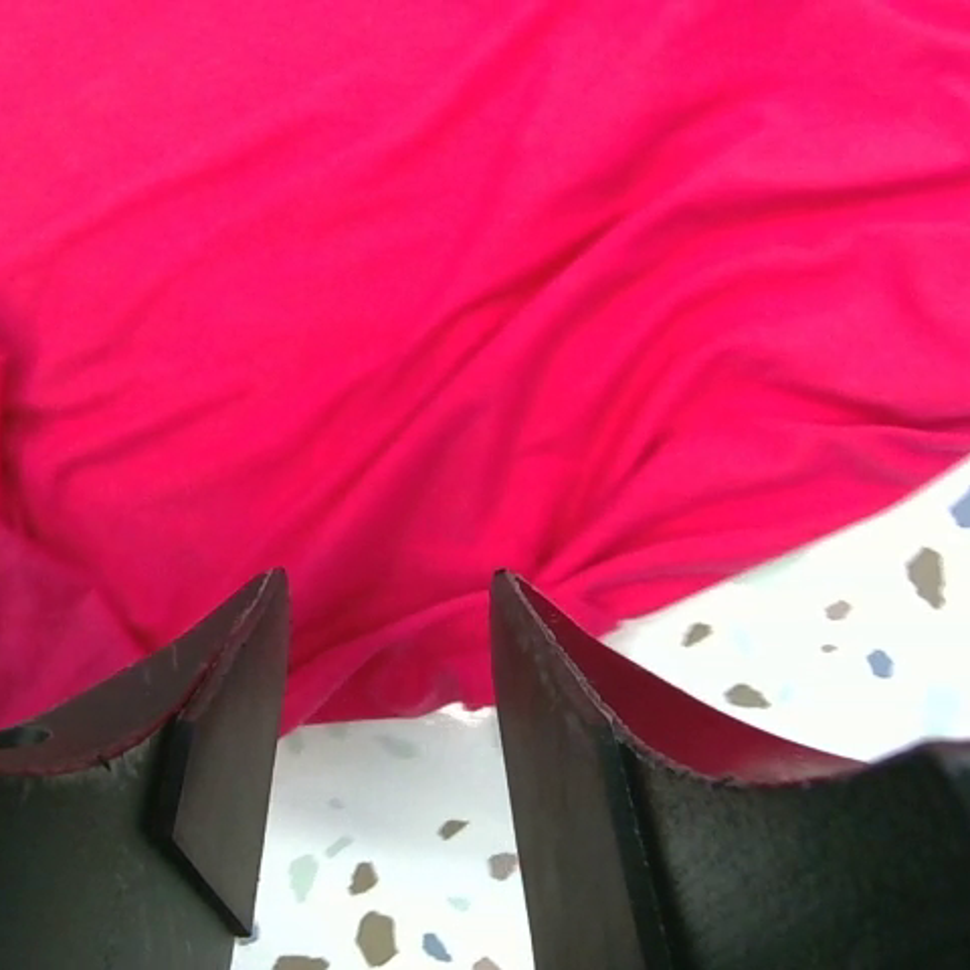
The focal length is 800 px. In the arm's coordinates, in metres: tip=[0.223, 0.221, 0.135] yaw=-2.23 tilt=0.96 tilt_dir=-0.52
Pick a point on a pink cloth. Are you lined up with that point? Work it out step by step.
Pink cloth: at (393, 302)
Spot straight below the gripper: (455, 576)
Offset right in the image ≈ -0.022 m
Offset up in the image ≈ 0.093 m
Image right, in the arm's axes = (cos(yaw), sin(yaw)) = (cos(-2.23), sin(-2.23)) = (-0.612, -0.790)
Image up, in the arm's axes = (-sin(yaw), cos(yaw)) = (0.790, -0.612)
Move = offset right × image right + offset up × image up = -0.022 × (-0.612, -0.790) + 0.093 × (0.790, -0.612) = (0.087, -0.040) m
New position = tip + move = (0.223, 0.221) + (0.087, -0.040) = (0.310, 0.181) m
Length of the move = √(0.087² + (-0.040)²) = 0.096 m
Lined up (within 0.02 m)? 0.096 ≥ 0.02, so no
